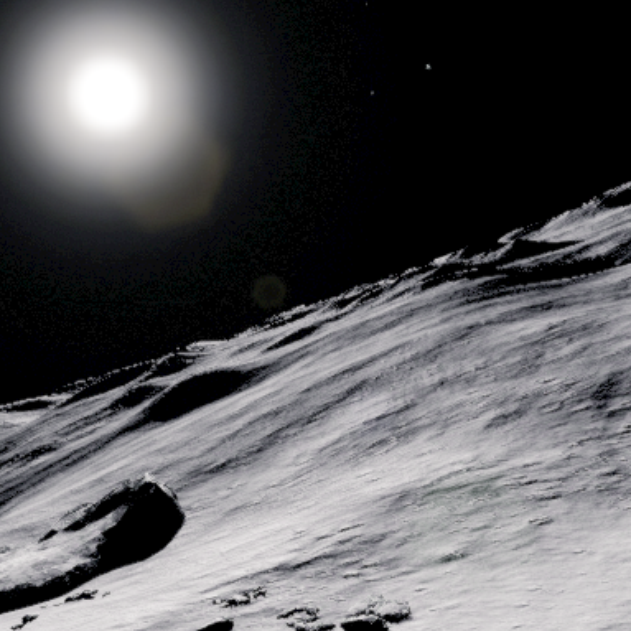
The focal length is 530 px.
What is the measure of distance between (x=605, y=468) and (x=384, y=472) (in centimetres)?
1541

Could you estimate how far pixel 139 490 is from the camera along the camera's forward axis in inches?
1950

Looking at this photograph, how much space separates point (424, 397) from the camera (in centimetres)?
5824

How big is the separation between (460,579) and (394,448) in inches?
1030

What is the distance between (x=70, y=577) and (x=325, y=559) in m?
22.3

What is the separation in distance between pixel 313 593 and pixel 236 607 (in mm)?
3190

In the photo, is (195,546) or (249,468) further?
(249,468)

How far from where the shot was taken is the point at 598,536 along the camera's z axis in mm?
19049

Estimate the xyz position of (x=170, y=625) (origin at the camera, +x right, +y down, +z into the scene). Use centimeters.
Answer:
(-563, 1213, 1972)

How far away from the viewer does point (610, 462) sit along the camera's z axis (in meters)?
26.9

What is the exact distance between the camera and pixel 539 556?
727 inches

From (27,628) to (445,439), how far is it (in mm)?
29892

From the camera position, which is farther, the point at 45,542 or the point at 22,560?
the point at 45,542

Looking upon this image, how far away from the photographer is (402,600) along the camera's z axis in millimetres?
17096

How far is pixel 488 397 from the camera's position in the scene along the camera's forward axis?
48.6 m

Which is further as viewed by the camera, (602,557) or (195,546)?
(195,546)

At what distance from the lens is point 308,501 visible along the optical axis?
122ft

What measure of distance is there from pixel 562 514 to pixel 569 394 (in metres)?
22.2

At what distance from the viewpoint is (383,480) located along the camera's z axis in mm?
35294

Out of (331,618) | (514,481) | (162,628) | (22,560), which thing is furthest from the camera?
(22,560)

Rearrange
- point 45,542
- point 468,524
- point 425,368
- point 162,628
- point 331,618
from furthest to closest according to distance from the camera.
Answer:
1. point 425,368
2. point 45,542
3. point 468,524
4. point 162,628
5. point 331,618

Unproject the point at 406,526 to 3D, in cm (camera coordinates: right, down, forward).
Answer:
(436, 1031, 2483)

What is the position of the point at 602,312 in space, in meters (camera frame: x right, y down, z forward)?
(38.32, 0.04, 70.82)
